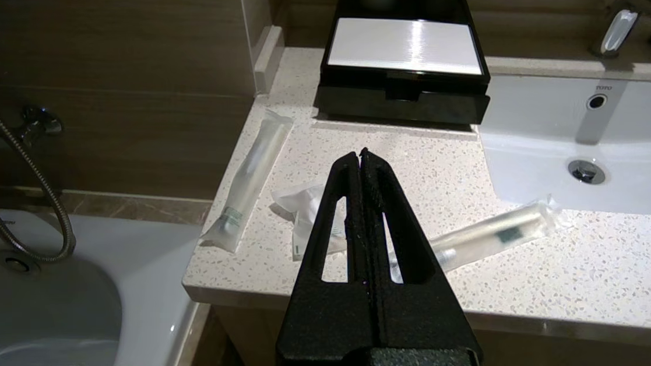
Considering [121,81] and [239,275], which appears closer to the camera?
[239,275]

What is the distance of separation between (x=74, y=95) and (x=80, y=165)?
18.3 cm

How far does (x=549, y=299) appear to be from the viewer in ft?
1.10

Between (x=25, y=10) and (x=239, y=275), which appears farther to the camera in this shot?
(x=25, y=10)

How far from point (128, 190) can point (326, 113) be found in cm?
47.7

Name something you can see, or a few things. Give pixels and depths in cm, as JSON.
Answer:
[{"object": "wrapped toothbrush", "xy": [495, 233], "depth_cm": 37.9}, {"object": "bathtub", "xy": [43, 295], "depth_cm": 79.2}, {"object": "long packet", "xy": [249, 179], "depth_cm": 42.6}, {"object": "small crumpled packet", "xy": [298, 208], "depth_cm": 39.3}, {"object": "white lid", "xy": [404, 60], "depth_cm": 49.3}]

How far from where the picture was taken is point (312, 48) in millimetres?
657

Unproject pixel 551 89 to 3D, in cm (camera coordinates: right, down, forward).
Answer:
(37.8, -15.7, 62.7)

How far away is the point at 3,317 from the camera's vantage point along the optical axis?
843 mm

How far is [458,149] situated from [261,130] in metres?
0.25

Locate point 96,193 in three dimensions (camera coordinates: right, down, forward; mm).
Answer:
(-471, 21, 779)

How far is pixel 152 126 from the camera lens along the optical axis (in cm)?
62.8

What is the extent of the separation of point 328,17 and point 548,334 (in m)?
0.61

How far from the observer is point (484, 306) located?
13.15 inches

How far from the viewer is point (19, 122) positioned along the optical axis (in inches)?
25.68

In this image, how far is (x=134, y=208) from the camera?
0.75m

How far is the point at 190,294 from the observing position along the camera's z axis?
0.37 m
